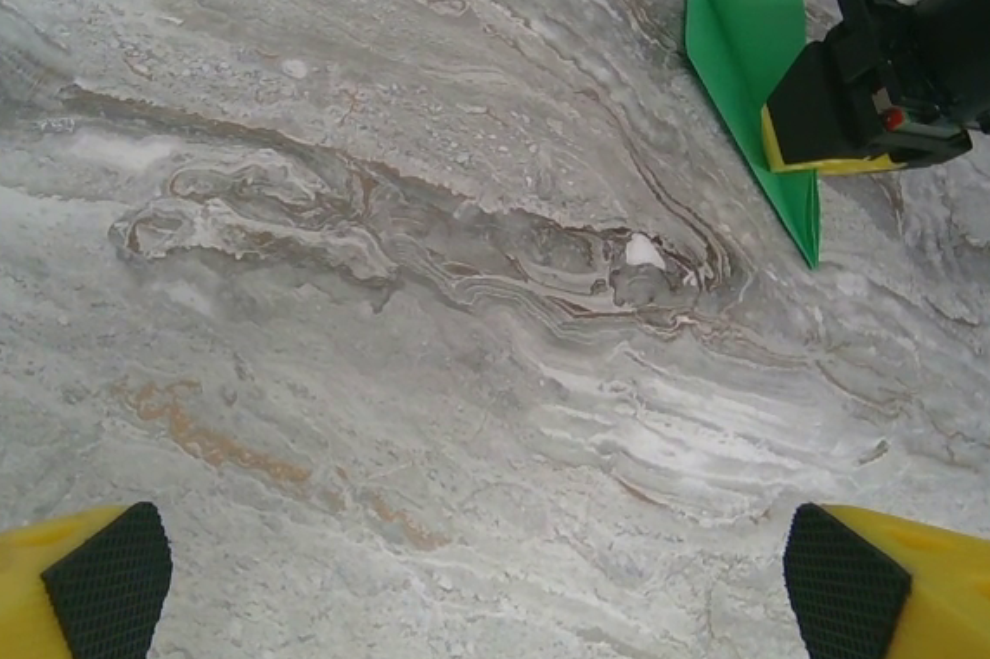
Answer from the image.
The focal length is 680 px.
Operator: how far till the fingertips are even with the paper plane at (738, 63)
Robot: 33.9 cm
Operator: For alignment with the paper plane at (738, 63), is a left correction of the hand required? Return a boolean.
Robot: False
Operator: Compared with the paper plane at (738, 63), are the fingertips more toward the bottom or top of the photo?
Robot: Bottom
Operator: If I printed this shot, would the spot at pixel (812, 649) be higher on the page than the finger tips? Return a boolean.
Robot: False
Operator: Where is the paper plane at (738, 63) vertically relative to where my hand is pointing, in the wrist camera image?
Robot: Up 2.1 cm
